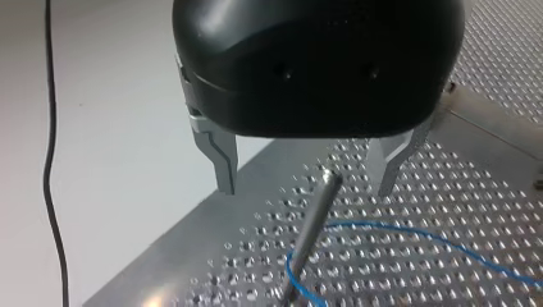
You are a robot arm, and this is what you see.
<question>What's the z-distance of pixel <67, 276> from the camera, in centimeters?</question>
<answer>The camera is 30.6 cm from pixel <67, 276>.</answer>
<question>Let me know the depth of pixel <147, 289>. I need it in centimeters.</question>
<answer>Depth: 30.4 cm.</answer>
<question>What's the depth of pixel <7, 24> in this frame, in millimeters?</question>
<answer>Around 504 mm.</answer>
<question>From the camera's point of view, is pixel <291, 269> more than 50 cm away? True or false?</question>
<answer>false</answer>
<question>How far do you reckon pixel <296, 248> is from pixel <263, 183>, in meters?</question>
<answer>approx 0.137 m</answer>
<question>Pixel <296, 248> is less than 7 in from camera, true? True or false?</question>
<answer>false</answer>
